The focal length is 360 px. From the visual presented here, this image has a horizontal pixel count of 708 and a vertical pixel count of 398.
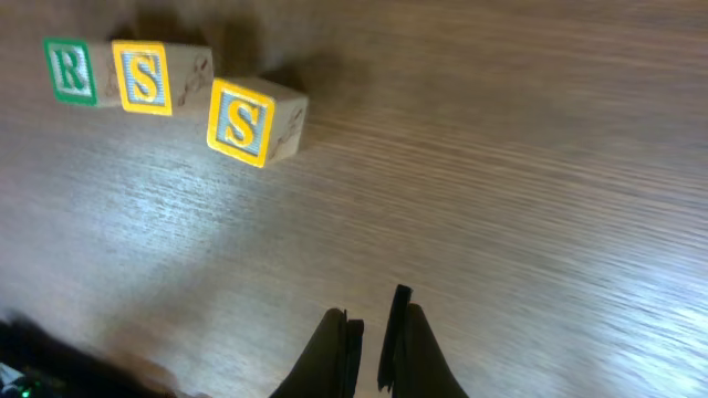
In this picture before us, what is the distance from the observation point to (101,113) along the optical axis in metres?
0.226

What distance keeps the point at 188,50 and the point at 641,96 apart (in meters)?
0.192

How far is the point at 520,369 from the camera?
18.1cm

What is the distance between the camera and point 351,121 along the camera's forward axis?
17.2 centimetres

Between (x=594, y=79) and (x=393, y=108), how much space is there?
79 mm

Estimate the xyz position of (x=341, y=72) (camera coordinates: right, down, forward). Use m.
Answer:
(-0.004, -0.058, 0.167)

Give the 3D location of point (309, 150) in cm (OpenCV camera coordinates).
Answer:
(-2.1, -2.4, 18.5)

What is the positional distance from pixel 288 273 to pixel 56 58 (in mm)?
164

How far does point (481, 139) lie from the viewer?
6.12 inches

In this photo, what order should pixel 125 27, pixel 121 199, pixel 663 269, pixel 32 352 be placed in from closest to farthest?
pixel 663 269 → pixel 125 27 → pixel 121 199 → pixel 32 352

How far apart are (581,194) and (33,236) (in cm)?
38.5

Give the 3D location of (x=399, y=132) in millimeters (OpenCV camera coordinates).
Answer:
(23, -30, 166)

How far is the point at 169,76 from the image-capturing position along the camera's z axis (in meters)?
0.162

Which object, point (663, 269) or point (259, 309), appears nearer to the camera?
point (663, 269)

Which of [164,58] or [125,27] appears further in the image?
[125,27]

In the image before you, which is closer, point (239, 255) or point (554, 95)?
point (554, 95)

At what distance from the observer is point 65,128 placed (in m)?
0.241

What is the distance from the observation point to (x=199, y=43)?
188 mm

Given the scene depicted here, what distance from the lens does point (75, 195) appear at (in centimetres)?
25.8

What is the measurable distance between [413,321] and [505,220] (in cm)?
10.1

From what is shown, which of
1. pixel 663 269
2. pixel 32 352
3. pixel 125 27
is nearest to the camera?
pixel 663 269

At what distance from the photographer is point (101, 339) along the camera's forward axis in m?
0.305

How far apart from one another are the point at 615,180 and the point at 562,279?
4.9cm
